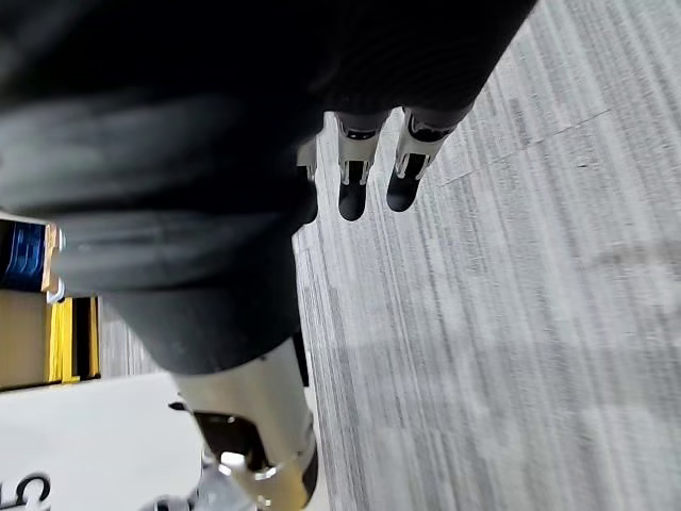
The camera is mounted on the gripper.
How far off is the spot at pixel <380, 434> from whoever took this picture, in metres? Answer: about 0.619 metres
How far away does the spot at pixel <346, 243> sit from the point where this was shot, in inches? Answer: about 27.8 inches
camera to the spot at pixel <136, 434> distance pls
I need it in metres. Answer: about 0.481 metres
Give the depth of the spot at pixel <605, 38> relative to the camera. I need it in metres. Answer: about 0.393 metres
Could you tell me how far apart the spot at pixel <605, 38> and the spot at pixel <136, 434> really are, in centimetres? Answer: about 83.4 centimetres
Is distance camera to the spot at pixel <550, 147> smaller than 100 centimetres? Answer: yes
